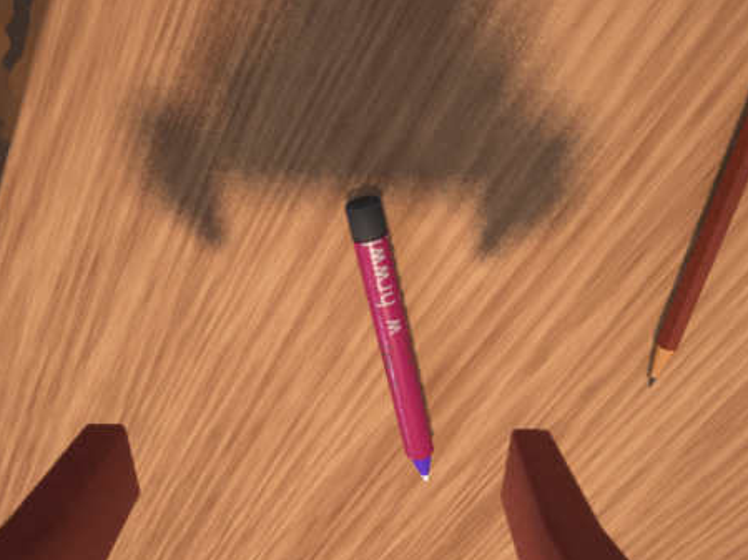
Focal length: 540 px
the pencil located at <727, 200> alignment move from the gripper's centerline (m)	right 0.138; up 0.038
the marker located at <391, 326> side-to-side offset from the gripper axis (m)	right 0.020
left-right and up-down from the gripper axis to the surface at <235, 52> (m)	left 0.033; up 0.086
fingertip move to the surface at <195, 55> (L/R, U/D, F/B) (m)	left 0.047; up 0.084; forward 0.104
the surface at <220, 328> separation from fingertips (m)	0.118
